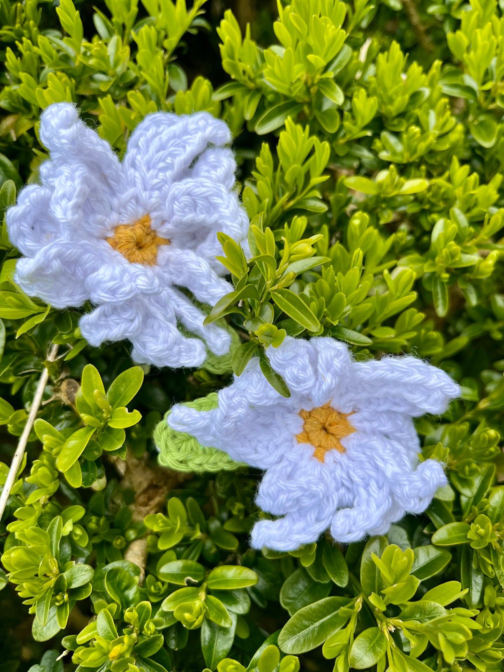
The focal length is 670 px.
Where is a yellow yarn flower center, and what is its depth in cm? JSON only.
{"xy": [137, 241], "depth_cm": 17.9}
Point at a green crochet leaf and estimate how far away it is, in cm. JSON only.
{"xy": [190, 447], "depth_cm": 18.1}
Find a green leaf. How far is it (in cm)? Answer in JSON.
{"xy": [312, 626], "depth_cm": 17.6}
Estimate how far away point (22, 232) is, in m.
0.164
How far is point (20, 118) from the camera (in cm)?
20.8
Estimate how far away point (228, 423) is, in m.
0.164
